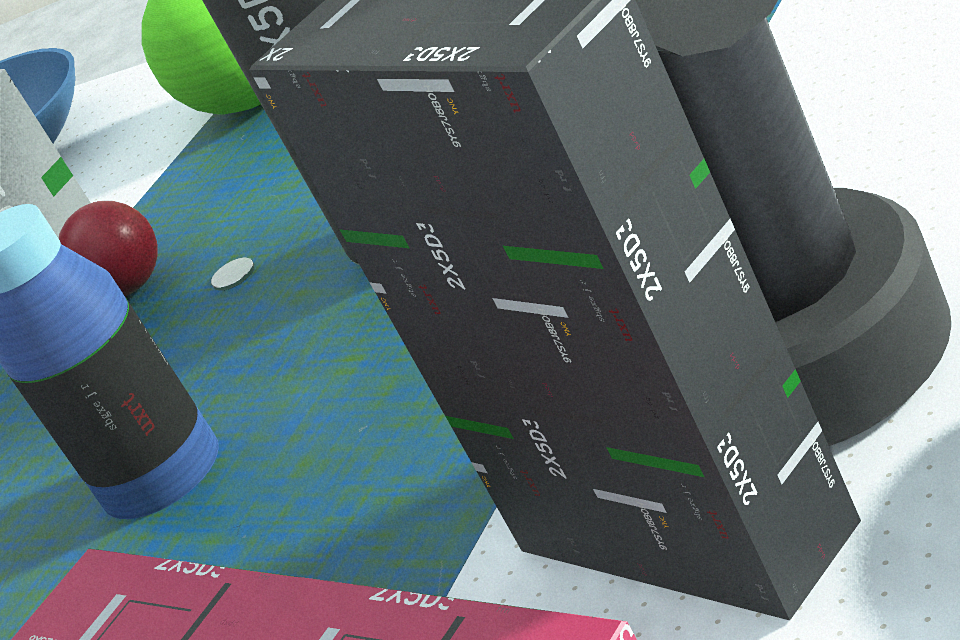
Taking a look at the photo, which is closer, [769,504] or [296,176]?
[769,504]

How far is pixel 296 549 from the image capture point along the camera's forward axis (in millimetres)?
584

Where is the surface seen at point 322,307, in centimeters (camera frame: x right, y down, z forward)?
(-5.8, -0.5, 69.8)

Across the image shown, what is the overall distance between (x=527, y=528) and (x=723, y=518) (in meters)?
0.082

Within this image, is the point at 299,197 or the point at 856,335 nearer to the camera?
the point at 856,335

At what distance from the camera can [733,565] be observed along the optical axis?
0.469m

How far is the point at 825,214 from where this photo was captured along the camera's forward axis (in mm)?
506

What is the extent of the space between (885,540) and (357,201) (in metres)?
0.157

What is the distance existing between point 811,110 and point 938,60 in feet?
0.150

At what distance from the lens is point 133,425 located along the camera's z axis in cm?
61.9

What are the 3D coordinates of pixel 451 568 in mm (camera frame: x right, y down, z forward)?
(-8, 71, 544)

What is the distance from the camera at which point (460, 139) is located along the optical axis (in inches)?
16.48

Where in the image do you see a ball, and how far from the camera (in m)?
(113, 241), 0.750 m

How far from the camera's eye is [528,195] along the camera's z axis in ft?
1.368

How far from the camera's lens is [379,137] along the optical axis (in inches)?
17.25

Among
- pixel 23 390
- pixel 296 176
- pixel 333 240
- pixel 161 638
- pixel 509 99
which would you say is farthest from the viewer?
pixel 296 176

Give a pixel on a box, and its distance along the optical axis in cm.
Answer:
(568, 286), 43.1 cm

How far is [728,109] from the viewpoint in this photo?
1.568ft

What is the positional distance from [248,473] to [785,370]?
0.757ft
